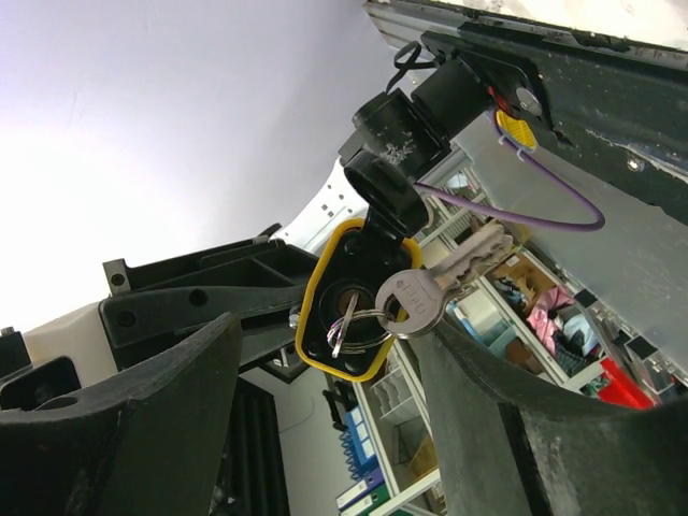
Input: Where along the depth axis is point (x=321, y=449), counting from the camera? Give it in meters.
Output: 2.711
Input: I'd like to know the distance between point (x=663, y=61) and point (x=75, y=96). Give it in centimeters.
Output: 65.8
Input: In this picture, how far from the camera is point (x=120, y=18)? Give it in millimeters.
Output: 541
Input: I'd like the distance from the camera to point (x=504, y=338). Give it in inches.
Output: 88.3
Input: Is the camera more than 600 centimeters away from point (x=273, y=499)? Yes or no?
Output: No
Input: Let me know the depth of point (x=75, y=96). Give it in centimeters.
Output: 57.4
